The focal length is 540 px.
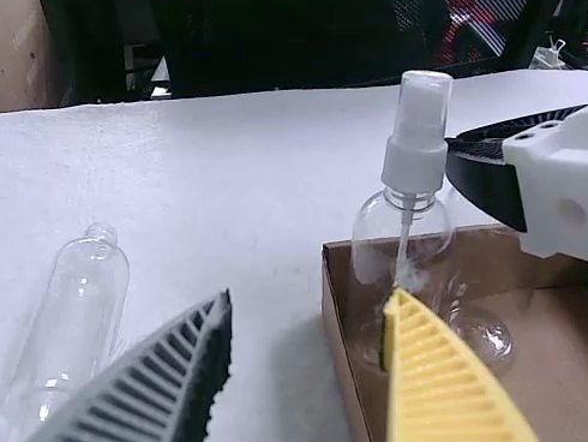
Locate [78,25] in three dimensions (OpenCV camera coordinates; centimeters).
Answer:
(-61.0, -55.2, 149.3)

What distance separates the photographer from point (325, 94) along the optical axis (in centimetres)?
48.5

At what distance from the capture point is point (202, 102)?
0.475 metres

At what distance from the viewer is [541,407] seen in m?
0.261

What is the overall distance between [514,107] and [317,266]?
0.252 m

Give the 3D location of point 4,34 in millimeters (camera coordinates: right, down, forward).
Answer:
(-576, -371, 1043)

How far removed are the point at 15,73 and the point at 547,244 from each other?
115.3cm

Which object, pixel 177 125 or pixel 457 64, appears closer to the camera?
pixel 177 125

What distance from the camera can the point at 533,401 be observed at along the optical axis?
264mm

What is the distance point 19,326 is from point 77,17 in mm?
1423

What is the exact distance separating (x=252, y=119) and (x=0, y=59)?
815 mm

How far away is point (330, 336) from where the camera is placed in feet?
0.911

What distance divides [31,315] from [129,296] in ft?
0.176

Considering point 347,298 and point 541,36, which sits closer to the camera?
point 347,298

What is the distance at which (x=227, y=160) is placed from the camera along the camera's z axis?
16.20 inches

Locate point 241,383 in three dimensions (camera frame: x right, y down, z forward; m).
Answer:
(-0.026, 0.080, 0.270)

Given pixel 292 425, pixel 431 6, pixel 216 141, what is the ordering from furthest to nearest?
pixel 431 6
pixel 216 141
pixel 292 425

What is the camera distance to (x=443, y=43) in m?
0.614

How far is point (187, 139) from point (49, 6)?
1.107m

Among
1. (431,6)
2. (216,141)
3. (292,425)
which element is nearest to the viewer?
(292,425)

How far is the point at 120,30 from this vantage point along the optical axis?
176.7 centimetres

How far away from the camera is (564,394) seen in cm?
26.7
